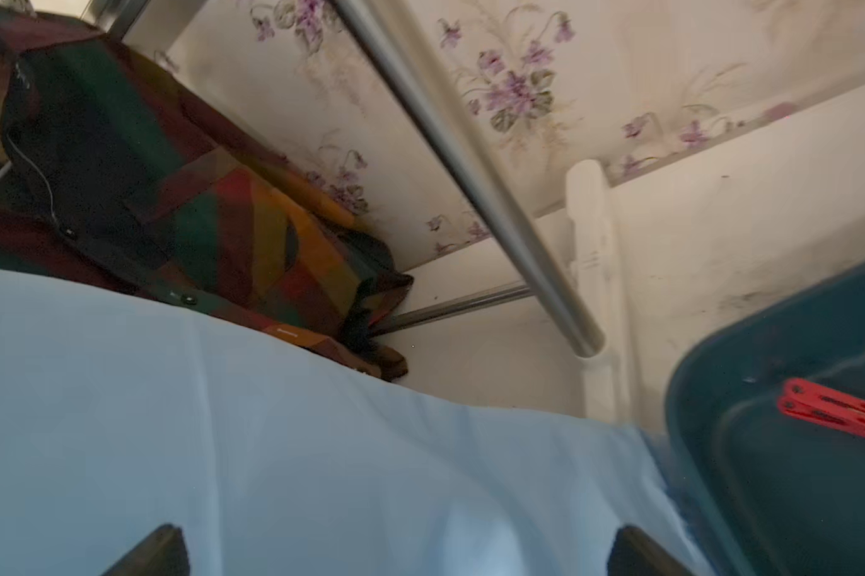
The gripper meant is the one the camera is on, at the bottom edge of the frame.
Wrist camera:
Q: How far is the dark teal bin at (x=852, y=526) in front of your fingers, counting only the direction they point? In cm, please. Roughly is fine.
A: 9
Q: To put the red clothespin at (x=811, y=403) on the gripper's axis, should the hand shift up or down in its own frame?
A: down
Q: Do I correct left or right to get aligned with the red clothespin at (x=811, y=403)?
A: right
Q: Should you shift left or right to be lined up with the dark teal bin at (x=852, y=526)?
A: right
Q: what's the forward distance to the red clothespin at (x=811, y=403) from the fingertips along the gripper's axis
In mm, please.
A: 124
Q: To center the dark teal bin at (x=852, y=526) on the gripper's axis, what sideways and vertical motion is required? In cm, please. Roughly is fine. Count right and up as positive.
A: 23, -10
